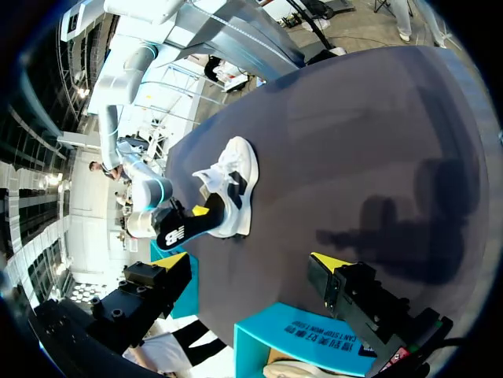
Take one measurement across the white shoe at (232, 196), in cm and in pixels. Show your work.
Real size: about 22.8 cm
Endpoints: (221, 153), (242, 235)
Apparent size = sqrt((242 - 221)^2 + (235 - 153)^2) = 85 px
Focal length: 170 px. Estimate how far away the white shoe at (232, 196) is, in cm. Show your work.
Distance = focal length * real size / apparent size = 170 * 22.8 / 85 = 45.6 cm
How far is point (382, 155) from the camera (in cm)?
23.3
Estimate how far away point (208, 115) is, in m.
2.44
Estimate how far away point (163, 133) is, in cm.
389.7
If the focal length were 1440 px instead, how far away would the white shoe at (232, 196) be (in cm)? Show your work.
Distance = focal length * real size / apparent size = 1440 * 22.8 / 85 = 386.3 cm
